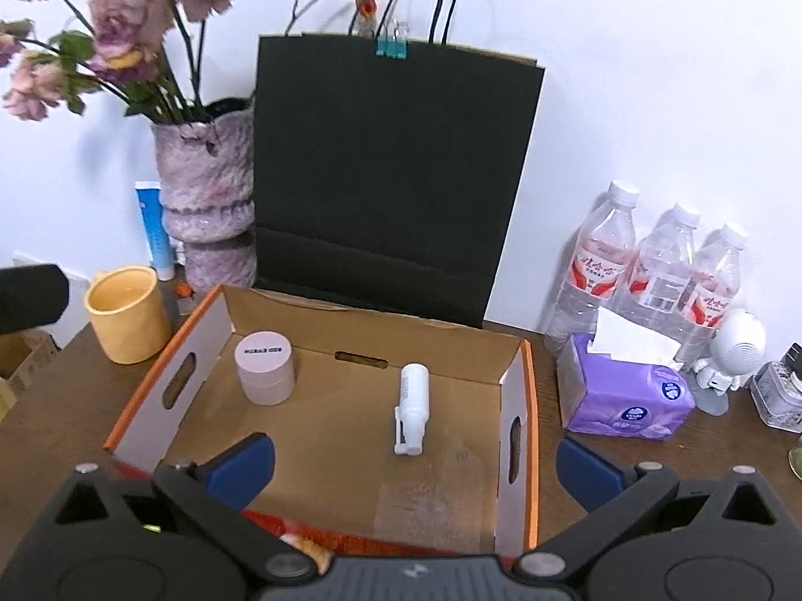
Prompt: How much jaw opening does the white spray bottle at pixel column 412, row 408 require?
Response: Approx. 0.033 m.

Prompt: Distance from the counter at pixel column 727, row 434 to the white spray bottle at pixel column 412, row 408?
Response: Approx. 0.418 m.

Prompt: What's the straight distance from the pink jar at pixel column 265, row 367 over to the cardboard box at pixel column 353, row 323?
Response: Approx. 0.104 m.

